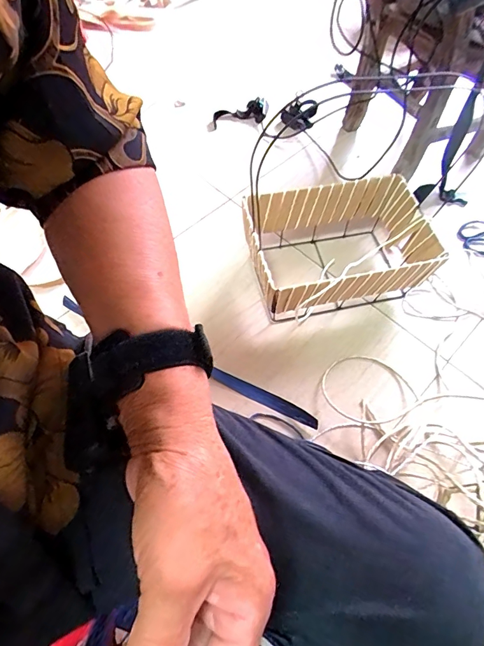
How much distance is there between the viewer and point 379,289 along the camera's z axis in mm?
793

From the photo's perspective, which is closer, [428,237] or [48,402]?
[48,402]

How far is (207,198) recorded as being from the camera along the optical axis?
3.400 ft

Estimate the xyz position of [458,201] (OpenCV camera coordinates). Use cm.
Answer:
(52.3, -29.4, 100.1)

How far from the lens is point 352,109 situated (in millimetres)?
1124

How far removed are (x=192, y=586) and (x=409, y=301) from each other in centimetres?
80.5

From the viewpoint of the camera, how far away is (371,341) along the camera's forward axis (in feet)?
2.654

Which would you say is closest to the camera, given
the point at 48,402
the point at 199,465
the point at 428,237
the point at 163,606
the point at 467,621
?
the point at 163,606

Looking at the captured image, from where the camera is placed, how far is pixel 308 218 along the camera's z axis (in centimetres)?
87.0

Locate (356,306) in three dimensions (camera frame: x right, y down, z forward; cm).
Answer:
(23.9, -3.4, 85.8)

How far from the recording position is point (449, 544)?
0.246m

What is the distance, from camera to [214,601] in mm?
183

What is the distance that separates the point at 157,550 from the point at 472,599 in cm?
18.0

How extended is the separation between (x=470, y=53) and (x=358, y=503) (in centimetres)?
90.2

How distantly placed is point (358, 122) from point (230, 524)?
1115 millimetres

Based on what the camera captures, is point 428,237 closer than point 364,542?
No

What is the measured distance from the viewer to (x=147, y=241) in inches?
9.43

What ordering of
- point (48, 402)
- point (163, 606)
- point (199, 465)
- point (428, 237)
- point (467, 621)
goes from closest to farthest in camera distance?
point (163, 606)
point (199, 465)
point (467, 621)
point (48, 402)
point (428, 237)

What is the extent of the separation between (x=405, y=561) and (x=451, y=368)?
636 millimetres

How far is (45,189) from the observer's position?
23.3 cm

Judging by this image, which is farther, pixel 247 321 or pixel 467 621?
pixel 247 321

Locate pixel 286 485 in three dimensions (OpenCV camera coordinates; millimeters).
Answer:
(27, 100, 253)

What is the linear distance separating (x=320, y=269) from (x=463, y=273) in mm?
307
